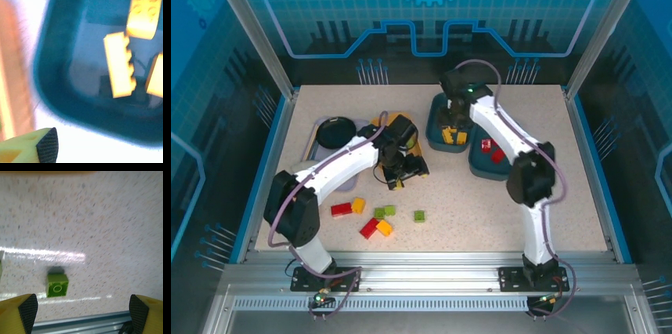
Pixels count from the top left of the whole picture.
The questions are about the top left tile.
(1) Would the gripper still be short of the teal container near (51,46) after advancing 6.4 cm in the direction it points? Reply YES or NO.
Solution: YES.
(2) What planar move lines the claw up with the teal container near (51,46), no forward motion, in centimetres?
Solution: left by 6.1, up by 0.7
